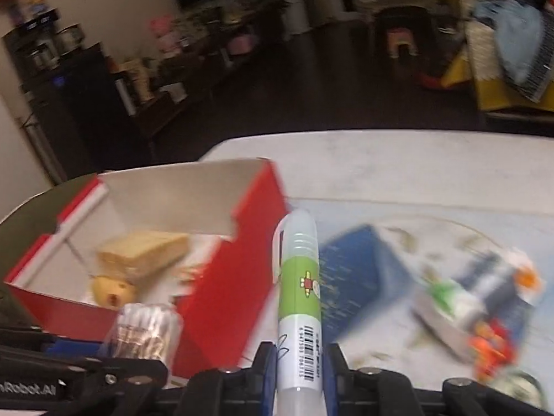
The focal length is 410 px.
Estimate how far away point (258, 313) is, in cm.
41.0
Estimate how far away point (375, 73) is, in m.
2.81
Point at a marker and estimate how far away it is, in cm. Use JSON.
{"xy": [295, 243], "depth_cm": 18.8}
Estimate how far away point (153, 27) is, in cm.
275.4
